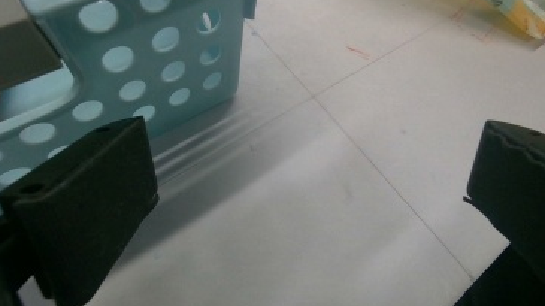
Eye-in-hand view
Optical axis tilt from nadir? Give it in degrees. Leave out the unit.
27
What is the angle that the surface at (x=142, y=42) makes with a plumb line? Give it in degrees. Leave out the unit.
5
